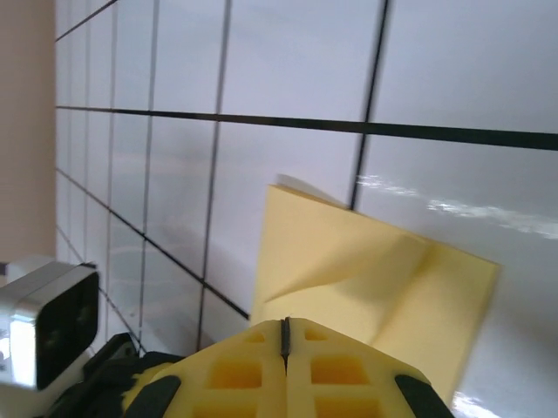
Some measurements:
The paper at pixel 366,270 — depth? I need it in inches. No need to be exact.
5
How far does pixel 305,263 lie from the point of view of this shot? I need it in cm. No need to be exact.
15
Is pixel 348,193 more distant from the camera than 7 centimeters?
Yep.
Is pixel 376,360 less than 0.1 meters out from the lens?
Yep.
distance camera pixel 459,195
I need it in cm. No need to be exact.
10
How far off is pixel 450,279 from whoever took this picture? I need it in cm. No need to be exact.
10
